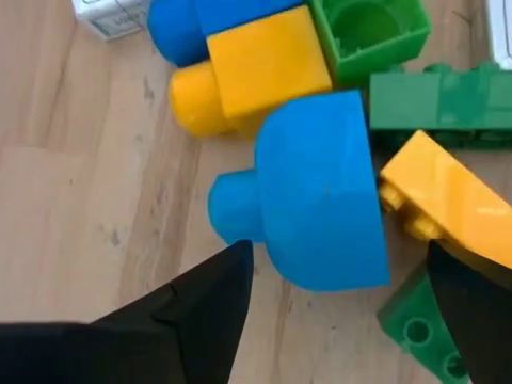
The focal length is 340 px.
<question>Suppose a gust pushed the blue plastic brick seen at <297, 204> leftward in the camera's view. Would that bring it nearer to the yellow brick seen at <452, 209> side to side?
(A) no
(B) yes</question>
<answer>(A) no</answer>
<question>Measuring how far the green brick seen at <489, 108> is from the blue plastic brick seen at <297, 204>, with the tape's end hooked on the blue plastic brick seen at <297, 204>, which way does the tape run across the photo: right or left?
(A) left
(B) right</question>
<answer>(B) right</answer>
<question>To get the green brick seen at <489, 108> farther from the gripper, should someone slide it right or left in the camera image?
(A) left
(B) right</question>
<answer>(B) right</answer>
